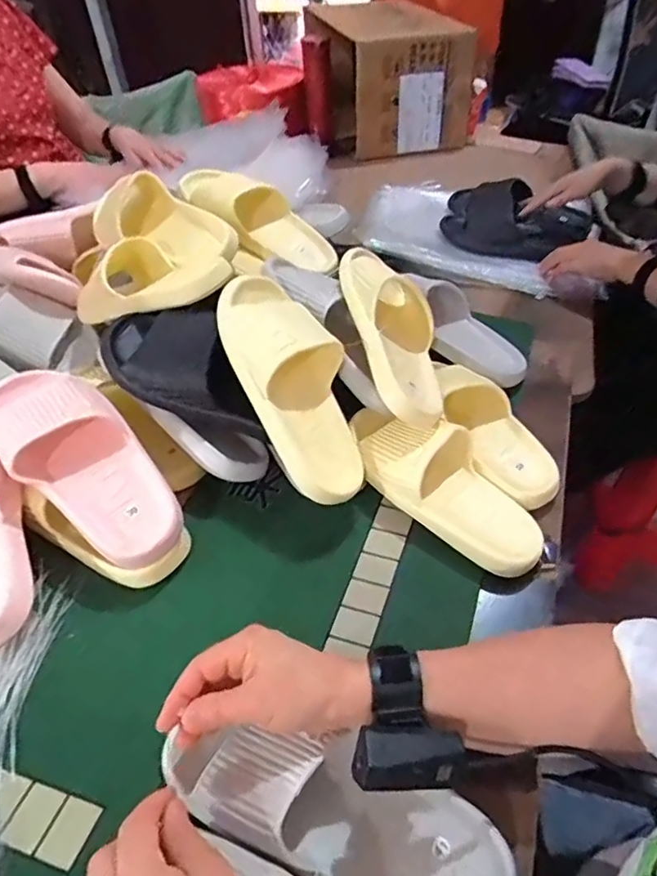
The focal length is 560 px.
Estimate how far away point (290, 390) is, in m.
0.56
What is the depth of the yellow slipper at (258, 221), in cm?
81.3
